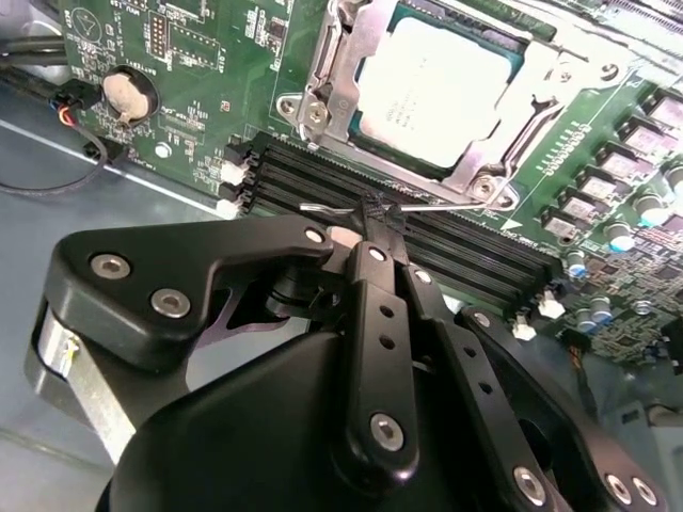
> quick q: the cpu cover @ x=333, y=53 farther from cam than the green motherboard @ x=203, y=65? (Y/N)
N.
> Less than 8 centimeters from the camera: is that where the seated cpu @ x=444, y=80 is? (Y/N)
N.
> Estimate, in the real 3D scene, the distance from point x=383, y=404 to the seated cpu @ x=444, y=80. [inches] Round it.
Approx. 4 inches.
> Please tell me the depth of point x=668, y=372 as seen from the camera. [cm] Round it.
Approx. 20 centimeters.
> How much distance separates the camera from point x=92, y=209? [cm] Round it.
Approx. 19 centimeters.
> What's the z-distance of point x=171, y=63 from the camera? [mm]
Approx. 166 millimeters.
